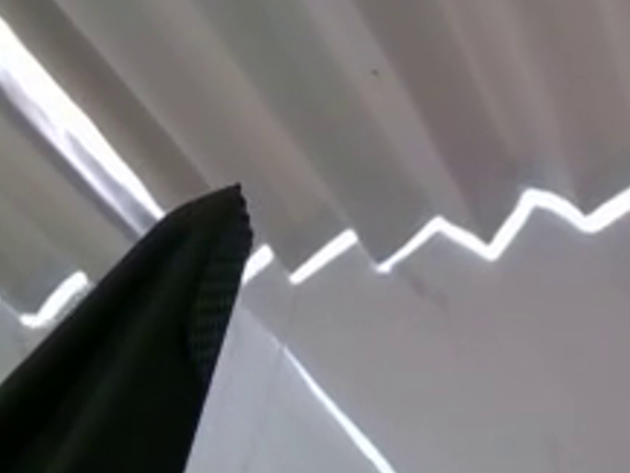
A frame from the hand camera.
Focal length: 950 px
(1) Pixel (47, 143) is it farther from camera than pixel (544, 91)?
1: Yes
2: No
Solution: 1
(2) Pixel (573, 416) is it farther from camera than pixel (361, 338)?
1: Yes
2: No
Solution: 2
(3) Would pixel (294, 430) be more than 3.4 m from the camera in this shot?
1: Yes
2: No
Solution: 2
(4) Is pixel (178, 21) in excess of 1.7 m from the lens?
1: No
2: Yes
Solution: 1
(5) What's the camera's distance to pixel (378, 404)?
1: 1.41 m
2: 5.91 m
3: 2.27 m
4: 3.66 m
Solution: 1
